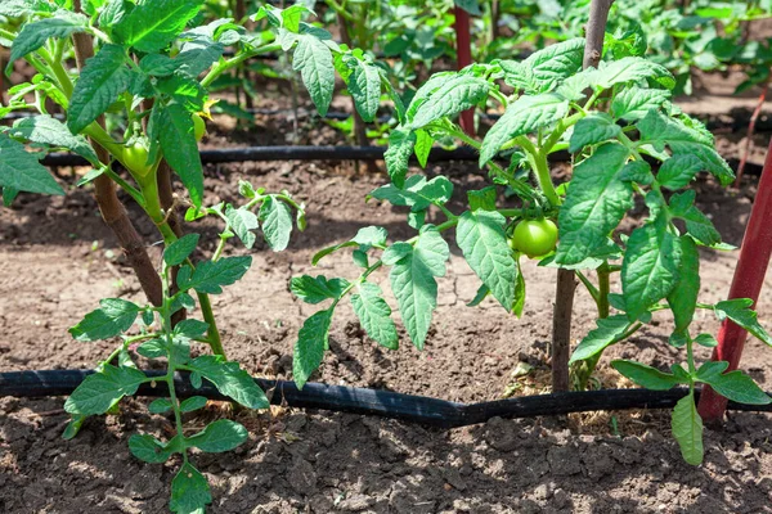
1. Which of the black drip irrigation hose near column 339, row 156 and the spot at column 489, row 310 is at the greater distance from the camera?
the black drip irrigation hose near column 339, row 156
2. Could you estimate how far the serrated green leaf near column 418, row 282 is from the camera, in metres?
1.09m
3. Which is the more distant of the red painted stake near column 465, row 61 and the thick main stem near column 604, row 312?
the red painted stake
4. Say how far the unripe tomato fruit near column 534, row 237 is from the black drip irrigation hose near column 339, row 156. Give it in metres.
0.82m
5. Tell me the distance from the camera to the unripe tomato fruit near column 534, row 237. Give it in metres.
1.11m
